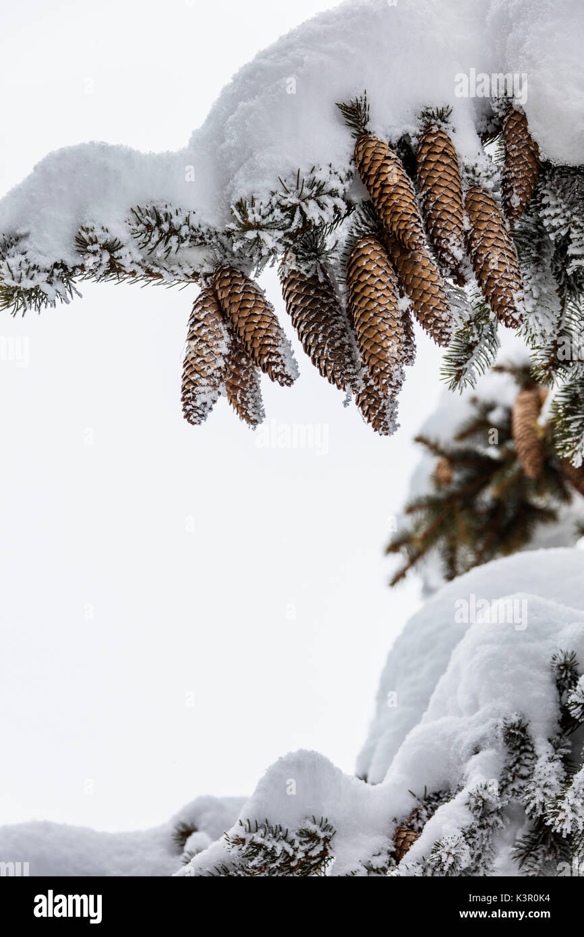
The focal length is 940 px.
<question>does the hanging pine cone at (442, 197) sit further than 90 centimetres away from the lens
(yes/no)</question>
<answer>No.</answer>
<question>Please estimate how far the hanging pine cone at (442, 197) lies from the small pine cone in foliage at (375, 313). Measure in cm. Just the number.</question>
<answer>11.2</answer>
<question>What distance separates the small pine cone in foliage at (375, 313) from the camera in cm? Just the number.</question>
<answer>69.6</answer>
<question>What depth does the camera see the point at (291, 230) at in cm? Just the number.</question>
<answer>69.8</answer>
